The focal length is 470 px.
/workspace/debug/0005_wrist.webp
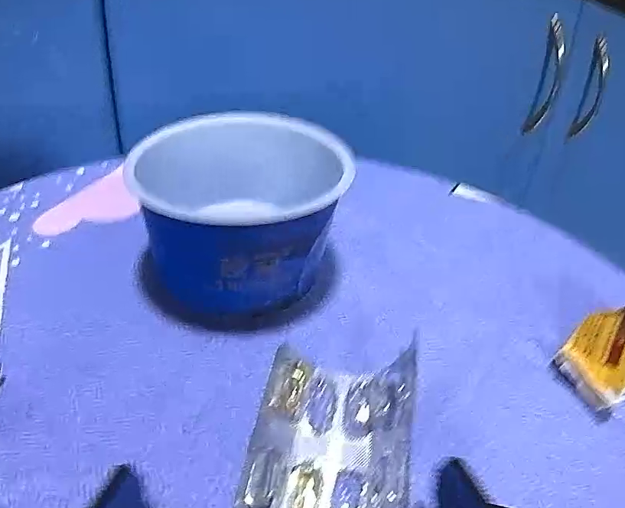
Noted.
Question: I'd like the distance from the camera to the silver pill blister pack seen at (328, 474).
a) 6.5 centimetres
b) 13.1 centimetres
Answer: b

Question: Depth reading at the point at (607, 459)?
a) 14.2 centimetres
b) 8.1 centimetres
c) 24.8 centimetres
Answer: a

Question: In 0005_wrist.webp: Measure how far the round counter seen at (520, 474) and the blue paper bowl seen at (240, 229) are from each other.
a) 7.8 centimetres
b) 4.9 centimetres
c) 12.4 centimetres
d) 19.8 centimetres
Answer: c

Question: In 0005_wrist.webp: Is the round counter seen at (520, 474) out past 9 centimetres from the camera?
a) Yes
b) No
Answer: a

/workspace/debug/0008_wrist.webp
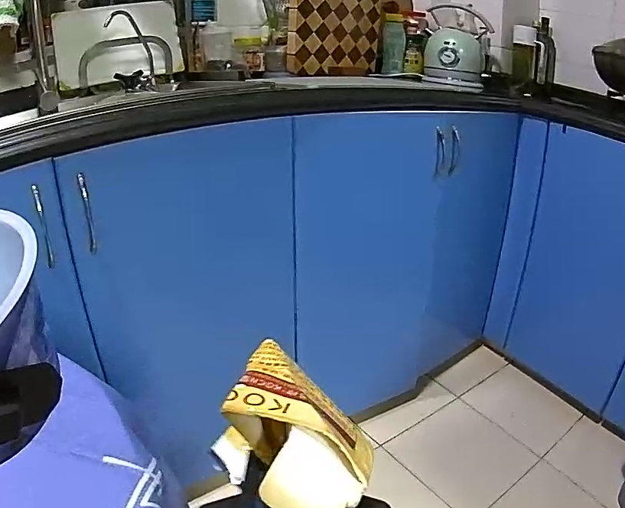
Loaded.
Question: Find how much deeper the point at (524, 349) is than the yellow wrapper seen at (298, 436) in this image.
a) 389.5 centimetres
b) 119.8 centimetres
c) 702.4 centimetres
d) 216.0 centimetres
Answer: b

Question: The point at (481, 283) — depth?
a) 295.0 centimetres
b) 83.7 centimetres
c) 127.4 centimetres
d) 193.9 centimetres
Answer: c

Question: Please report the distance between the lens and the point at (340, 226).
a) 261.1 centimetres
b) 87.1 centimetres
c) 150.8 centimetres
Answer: b

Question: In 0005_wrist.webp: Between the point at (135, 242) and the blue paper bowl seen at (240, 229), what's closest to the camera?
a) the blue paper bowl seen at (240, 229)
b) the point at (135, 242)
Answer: a

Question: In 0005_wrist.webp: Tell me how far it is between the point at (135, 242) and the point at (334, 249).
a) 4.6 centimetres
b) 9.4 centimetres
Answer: b

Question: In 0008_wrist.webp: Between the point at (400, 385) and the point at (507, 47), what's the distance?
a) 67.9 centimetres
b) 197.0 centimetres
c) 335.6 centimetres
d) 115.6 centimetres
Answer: d

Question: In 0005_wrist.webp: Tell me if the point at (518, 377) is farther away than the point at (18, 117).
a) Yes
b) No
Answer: b

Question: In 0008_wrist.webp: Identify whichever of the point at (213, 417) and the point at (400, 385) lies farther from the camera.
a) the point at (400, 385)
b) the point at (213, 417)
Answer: a

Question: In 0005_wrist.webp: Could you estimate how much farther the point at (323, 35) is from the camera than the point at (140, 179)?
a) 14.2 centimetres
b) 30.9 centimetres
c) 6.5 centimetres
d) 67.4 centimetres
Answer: a

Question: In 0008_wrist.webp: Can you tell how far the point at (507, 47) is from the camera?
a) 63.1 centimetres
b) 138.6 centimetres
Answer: b

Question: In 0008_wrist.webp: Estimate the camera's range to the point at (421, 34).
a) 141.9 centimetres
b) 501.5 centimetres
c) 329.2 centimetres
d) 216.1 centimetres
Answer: a

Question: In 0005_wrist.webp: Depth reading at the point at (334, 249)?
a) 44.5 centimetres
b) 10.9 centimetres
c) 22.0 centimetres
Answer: c

